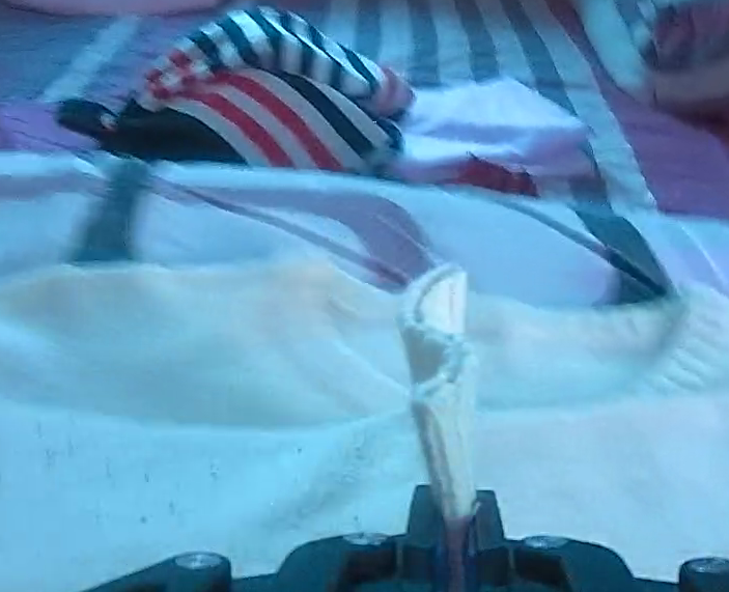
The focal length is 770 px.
<question>what is distance of the surface at (508, 63) to the camera</question>
<answer>126.0cm</answer>
<question>Which object lies further away from the lens, the surface at (145, 30) or the surface at (463, 2)?</question>
<answer>The surface at (463, 2)</answer>
<question>If you measured straight from the surface at (508, 63) to the surface at (44, 330) with a ruler, what would you get?</question>
<answer>113.4cm</answer>
<question>Tell me which of the surface at (689, 75) and the surface at (47, 406) sits nearer to the lens.</question>
<answer>The surface at (47, 406)</answer>
